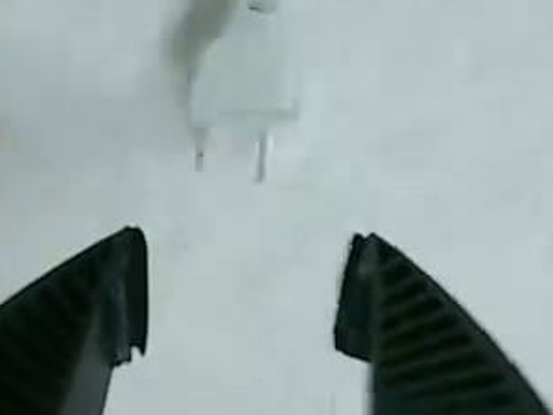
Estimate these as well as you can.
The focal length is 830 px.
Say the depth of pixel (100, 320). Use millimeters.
115 mm
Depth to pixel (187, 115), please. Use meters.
0.170 m
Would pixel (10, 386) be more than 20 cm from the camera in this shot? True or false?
False
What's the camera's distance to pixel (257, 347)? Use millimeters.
214 mm
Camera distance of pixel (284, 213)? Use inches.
7.3 in
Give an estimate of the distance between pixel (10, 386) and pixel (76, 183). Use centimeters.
9.2 cm
